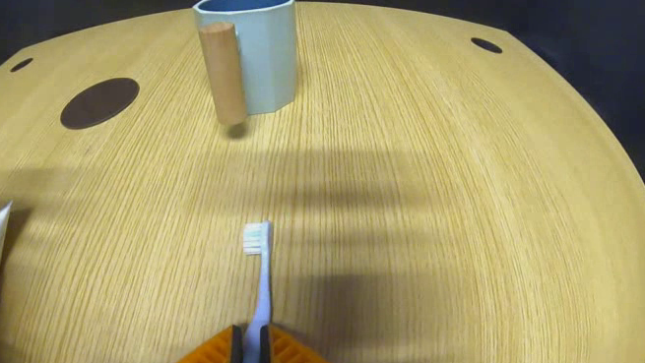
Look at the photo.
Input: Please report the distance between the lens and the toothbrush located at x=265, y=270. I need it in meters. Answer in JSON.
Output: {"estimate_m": 0.165}
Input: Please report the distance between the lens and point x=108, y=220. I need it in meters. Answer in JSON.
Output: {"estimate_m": 0.178}
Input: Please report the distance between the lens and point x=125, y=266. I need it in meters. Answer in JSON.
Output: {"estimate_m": 0.159}
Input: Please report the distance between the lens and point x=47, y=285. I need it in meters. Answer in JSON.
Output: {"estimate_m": 0.138}
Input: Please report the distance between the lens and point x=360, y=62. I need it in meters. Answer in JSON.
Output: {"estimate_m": 0.335}
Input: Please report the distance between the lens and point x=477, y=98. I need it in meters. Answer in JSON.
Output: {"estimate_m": 0.309}
